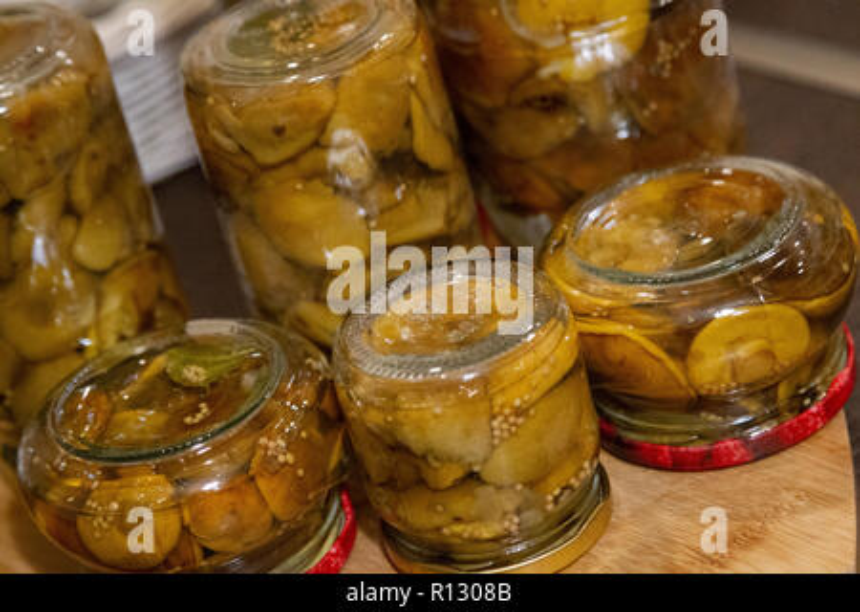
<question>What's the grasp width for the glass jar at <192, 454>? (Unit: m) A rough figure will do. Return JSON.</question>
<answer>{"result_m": 0.09}</answer>
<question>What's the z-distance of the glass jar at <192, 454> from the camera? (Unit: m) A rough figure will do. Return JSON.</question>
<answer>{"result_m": 0.55}</answer>
